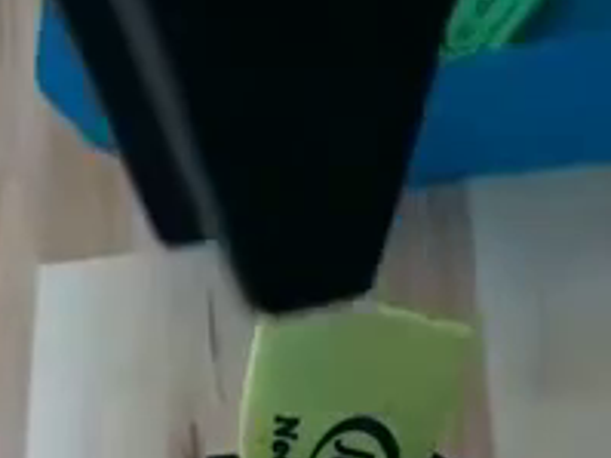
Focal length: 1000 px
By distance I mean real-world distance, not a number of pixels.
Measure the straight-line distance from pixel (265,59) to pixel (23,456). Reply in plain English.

~24.1 cm

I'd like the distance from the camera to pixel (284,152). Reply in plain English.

Around 7.7 cm.

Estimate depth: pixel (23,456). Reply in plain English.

The camera is 28.3 cm from pixel (23,456).

